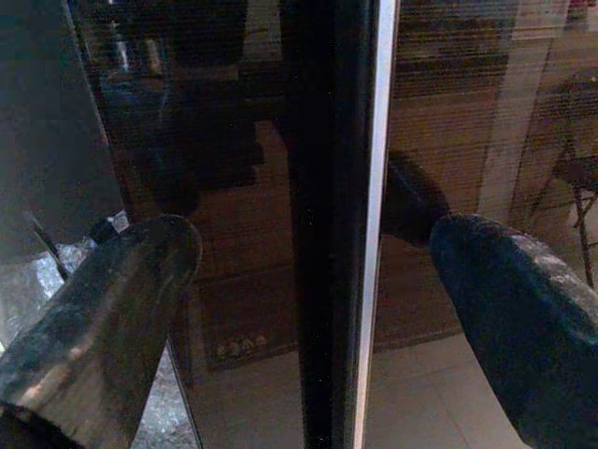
> distance from camera to point (46,337) (inches)?
2
> Please tell me the depth of point (212,198) as seen from the camera. In inches, please.
4
> Camera distance of point (456,125) (inches)?
4
> What is the distance between point (381,80) and point (166,235), measured point to point (inches)?
2
> What distance is there between point (46,337) and point (456,125) (inches)?
4
> what is distance of point (166,235) to the camera
In inches, please.
3
> camera to point (478,52) distance pls
In inches, please.
3
> please estimate depth for point (381,80)
In inches, please.
3
